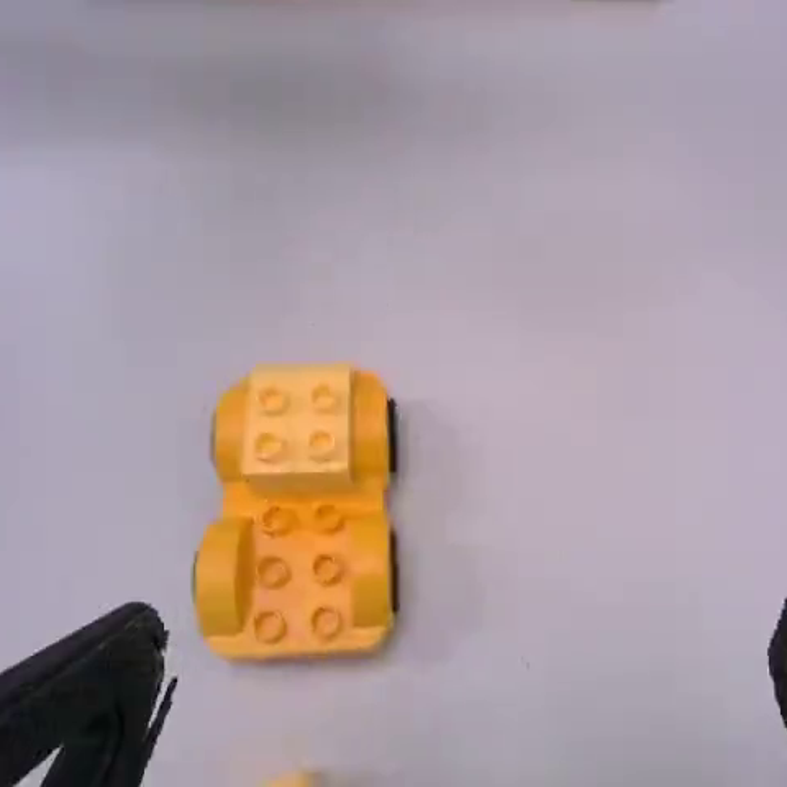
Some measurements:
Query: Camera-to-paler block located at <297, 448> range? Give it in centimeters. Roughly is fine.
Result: ~19cm
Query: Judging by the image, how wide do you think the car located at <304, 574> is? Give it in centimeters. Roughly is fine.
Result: ~5cm
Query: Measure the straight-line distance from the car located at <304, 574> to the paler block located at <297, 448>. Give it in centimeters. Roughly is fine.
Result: ~4cm
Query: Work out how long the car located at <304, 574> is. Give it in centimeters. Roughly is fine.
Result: ~9cm
